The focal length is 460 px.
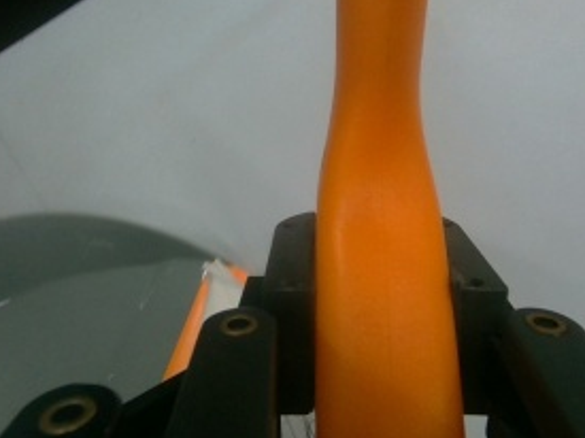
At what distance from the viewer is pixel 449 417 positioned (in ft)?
0.218

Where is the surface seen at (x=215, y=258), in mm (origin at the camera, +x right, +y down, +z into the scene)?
(-34, 18, 210)

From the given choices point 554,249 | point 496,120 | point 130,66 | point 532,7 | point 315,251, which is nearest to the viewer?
point 315,251

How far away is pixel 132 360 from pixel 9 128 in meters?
0.194

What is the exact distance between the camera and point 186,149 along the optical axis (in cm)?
25.1

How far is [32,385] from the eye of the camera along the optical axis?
0.199 metres

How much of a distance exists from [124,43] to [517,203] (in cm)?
27.1

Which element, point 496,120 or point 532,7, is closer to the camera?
point 496,120

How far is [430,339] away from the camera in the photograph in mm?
71

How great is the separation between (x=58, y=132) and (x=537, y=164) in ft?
0.871

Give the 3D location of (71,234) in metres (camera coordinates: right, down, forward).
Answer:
(-0.110, 0.008, 0.239)

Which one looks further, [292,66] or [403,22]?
[292,66]

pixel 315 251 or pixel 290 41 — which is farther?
pixel 290 41

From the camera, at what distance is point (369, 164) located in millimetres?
89

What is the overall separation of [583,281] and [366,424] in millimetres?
136

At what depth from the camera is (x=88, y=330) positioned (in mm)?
207

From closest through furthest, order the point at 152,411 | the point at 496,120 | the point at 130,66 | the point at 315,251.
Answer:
1. the point at 152,411
2. the point at 315,251
3. the point at 496,120
4. the point at 130,66

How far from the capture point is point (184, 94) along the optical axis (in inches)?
10.86

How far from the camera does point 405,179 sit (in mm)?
87

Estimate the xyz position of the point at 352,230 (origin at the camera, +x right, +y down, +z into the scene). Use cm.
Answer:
(1.1, 0.2, 8.2)

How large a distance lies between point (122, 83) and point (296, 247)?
25.0cm

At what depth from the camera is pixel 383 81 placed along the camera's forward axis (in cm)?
9.4

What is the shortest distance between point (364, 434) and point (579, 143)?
0.183m
